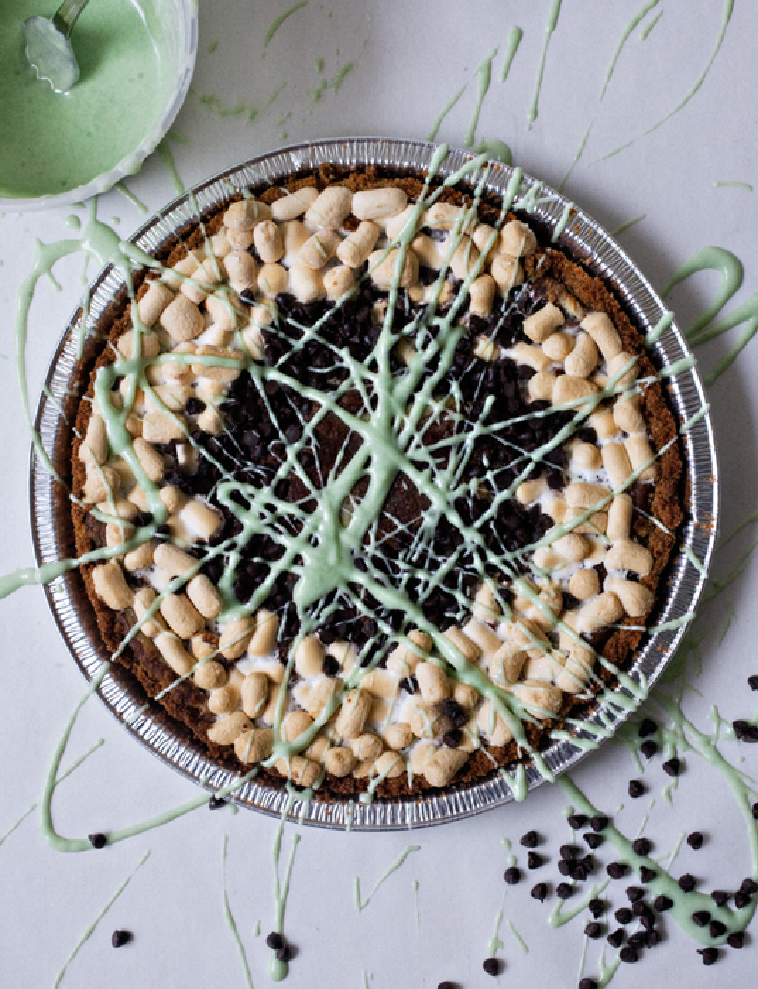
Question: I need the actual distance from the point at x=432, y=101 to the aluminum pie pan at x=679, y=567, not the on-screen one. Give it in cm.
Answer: approx 18.9 cm

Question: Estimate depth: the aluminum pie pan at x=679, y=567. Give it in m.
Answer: That's 0.407 m.

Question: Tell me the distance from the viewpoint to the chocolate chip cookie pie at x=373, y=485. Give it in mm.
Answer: Around 403 mm.

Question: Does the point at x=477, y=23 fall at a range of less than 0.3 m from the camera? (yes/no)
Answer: no

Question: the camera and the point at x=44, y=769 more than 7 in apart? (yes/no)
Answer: yes

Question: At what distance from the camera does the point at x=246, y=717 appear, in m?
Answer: I'd say 0.404 m.

